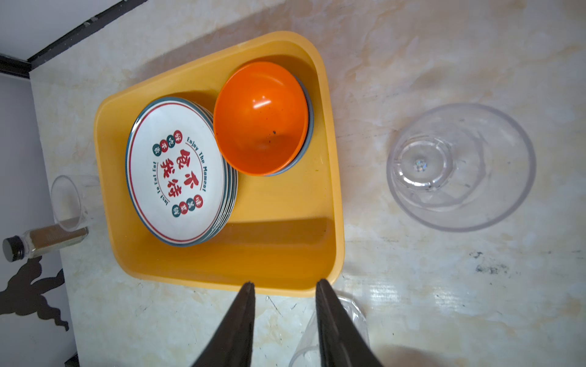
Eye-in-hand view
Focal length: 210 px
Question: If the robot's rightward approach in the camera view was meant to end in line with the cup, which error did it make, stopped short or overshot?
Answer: overshot

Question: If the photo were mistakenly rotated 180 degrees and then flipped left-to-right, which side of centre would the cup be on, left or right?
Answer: left

